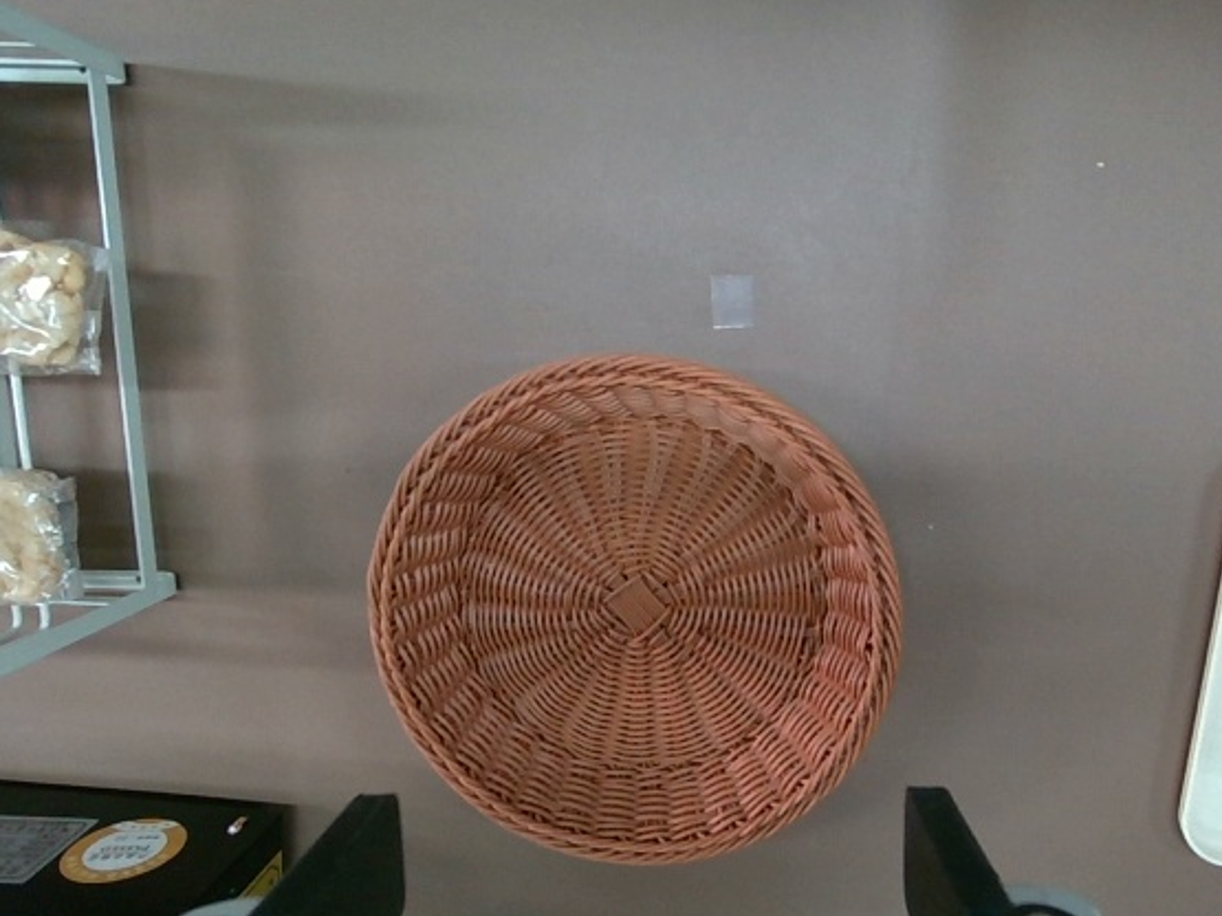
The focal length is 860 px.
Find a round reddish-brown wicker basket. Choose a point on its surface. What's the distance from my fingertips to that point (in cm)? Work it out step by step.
Where the fingertips would meet: at (647, 764), depth ≈ 16.3 cm
Round reddish-brown wicker basket: at (633, 586), depth ≈ 50.7 cm
Forward = object depth - fingertip depth = 50.7 - 16.3 = 34.4 cm
Right of the fingertips ≈ -3.4 cm
Down from the fingertips ≈ 0.5 cm
Total distance = √(forward² + right² + down²) = √(34.4² + (-3.4)² + 0.5²) = 34.6 cm
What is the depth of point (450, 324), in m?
0.500
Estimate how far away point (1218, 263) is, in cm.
47.5
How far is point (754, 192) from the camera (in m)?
0.479
